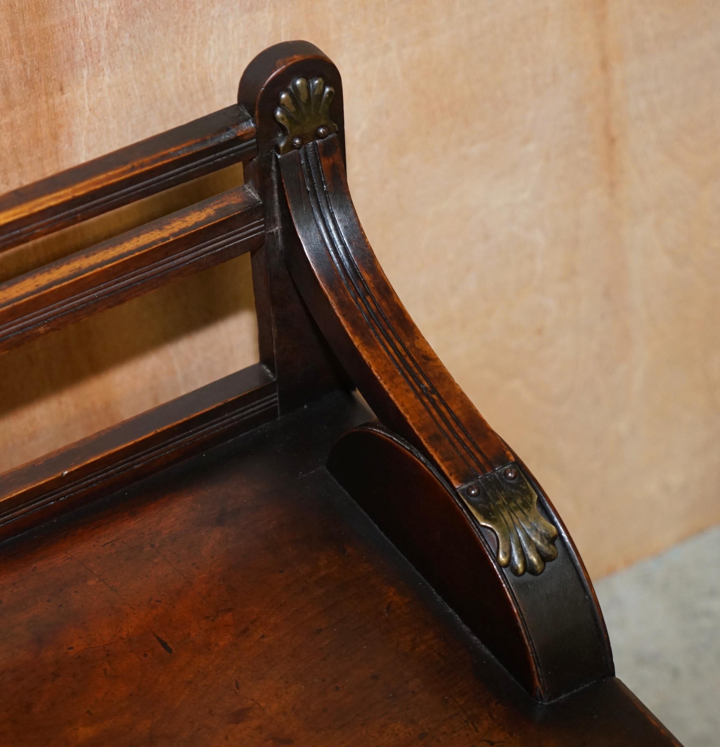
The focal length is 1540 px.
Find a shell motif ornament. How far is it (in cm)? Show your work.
Pixel: (513, 519)
Opposite edges: (486, 474), (543, 570)
Apparent size = √((543 - 486)² + (570 - 474)²) = 112 px
Real size ≈ 5.8 cm
Distance = focal length · real size / apparent size = 1540 · 5.8 / 112 = 79.8 cm
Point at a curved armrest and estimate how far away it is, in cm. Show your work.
Pixel: (415, 406)
Opposite edges: (250, 69), (559, 692)
Apparent size = √((559 - 250)² + (692 - 69)²) = 695 px
Real size ≈ 38.0 cm
Distance = focal length · real size / apparent size = 1540 · 38.0 / 695 = 84.2 cm
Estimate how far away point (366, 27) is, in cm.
99.8
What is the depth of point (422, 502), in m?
0.847
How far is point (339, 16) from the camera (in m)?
0.984
